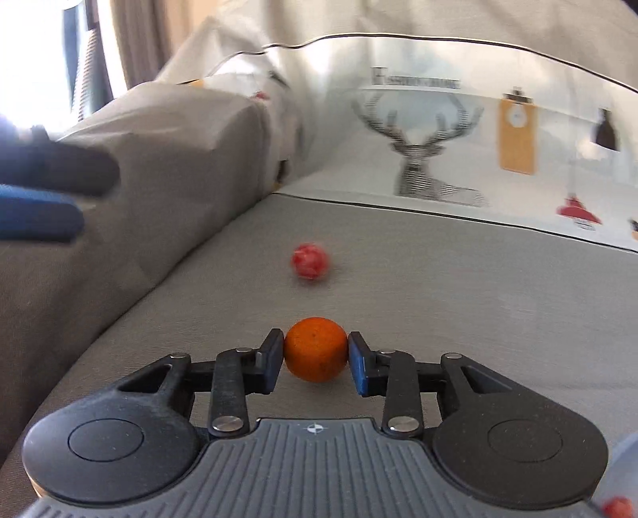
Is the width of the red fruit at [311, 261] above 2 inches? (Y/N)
N
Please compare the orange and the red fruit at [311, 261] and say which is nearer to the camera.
the orange
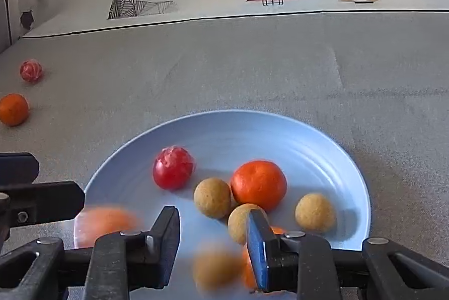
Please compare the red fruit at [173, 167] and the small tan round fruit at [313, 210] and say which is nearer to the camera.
the small tan round fruit
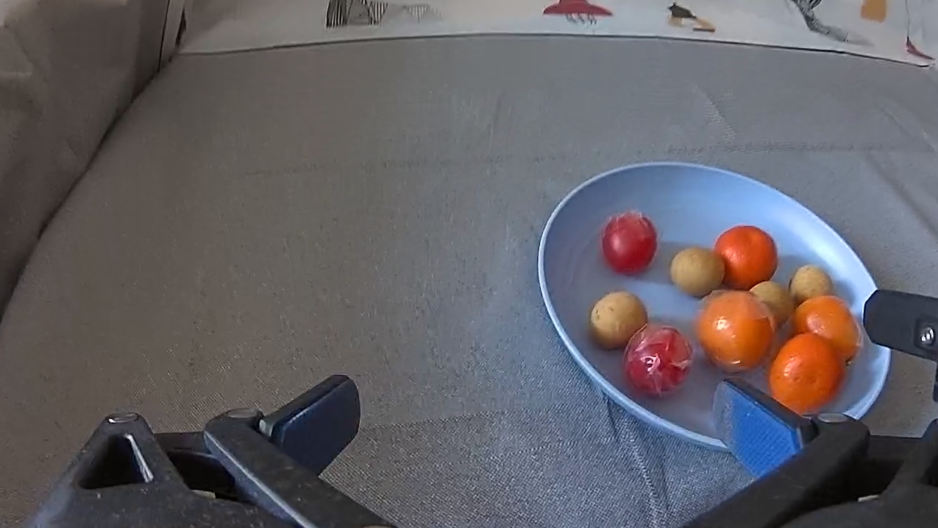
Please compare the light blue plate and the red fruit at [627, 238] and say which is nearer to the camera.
the red fruit
